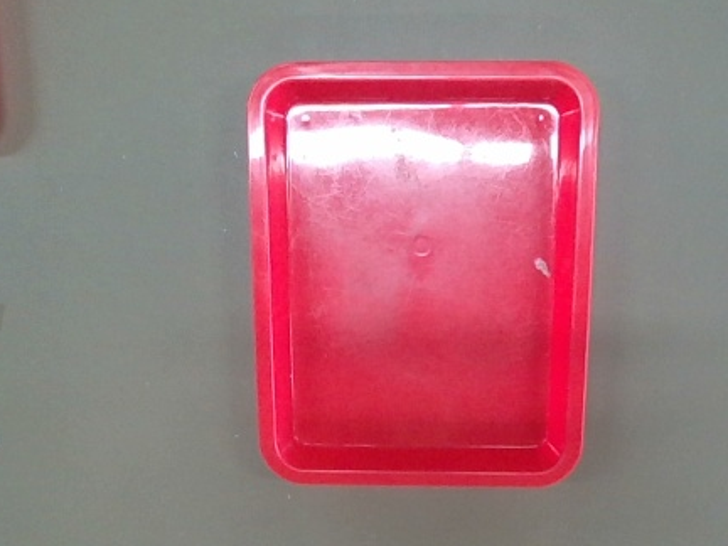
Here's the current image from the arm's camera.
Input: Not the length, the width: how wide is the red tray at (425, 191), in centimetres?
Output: 26.1 centimetres
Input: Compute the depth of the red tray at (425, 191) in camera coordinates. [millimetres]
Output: 527 millimetres
